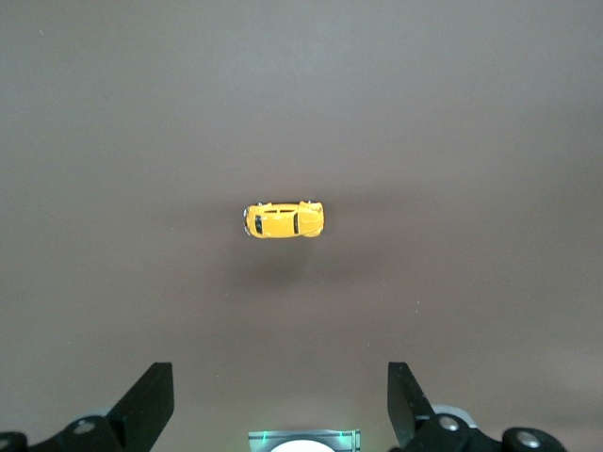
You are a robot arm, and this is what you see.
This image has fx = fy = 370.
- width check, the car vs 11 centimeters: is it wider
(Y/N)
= N
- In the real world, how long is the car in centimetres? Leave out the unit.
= 10.9
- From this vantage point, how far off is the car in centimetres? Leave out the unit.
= 48.2
